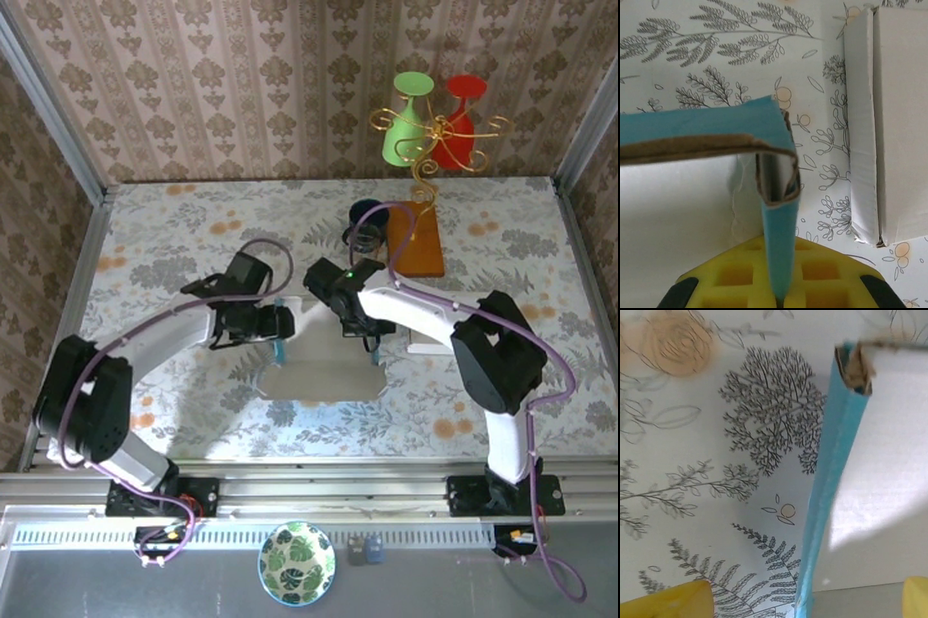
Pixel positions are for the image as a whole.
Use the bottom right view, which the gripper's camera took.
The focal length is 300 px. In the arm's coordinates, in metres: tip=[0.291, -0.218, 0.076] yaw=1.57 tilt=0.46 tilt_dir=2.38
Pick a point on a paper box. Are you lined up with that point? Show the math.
Paper box: pixel (921, 455)
Spot straight below the gripper: (768, 539)
Gap right in the image ≈ 0.087 m
Gap up in the image ≈ 0.041 m
Image right, in the arm's axes = (cos(yaw), sin(yaw)) = (cos(1.57), sin(1.57)) = (0.001, 1.000)
Image up, in the arm's axes = (-sin(yaw), cos(yaw)) = (-1.000, 0.001)
Move = gap right · image right + gap up · image up = 0.087 · (0.001, 1.000) + 0.041 · (-1.000, 0.001) = (-0.041, 0.087) m
Goal = tip + move = (0.291, -0.218) + (-0.041, 0.087) = (0.250, -0.131) m
Length of the move = √((-0.041)² + 0.087²) = 0.096 m
Lined up (within 0.02 m)? 0.096 ≥ 0.02, so no
